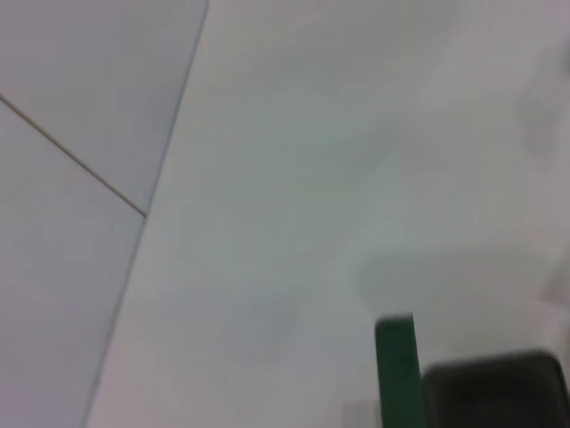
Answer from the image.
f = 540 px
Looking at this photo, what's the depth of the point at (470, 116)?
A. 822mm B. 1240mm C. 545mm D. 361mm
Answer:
D.
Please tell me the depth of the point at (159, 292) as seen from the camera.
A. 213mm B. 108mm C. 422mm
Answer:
C.
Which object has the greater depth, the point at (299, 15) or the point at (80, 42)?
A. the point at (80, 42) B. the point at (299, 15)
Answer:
B.
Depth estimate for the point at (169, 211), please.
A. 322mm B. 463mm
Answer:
B.
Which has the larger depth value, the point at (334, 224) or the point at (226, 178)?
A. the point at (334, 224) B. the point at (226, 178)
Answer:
B.
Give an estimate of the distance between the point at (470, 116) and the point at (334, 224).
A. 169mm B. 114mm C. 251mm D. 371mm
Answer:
B.
